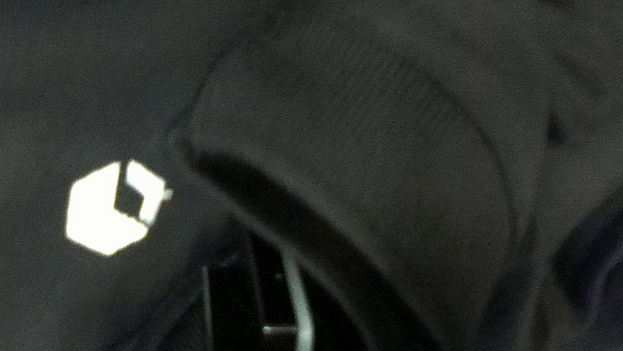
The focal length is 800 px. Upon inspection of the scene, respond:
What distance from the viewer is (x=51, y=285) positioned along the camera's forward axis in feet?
0.524

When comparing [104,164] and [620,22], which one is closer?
[104,164]

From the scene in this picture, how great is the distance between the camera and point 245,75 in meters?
0.146

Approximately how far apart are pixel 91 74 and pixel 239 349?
5.5 centimetres

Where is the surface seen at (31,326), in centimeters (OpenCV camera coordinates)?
(-6.1, 3.3, 16.4)

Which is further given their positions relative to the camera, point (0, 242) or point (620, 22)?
point (620, 22)

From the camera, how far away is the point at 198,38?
14.2cm

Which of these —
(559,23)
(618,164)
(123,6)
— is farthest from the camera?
(618,164)

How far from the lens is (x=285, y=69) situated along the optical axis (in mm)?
146

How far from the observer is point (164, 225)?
16.2 cm

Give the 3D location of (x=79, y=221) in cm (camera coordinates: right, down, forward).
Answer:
(-4.6, 0.9, 15.3)

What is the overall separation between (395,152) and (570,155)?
0.059 metres

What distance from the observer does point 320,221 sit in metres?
0.141

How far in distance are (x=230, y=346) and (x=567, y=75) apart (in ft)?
0.340

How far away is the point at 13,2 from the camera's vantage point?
0.394 ft

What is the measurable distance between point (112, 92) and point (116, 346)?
0.067 metres

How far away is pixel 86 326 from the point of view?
0.558ft

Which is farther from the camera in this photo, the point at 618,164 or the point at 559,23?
the point at 618,164

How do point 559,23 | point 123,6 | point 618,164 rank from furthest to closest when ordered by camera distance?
point 618,164 → point 559,23 → point 123,6

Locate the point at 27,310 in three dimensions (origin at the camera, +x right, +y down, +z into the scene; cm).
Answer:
(-6.0, 2.9, 16.1)

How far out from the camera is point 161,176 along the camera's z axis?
0.155 meters

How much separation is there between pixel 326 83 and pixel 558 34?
0.058m

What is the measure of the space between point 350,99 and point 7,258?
0.073 meters
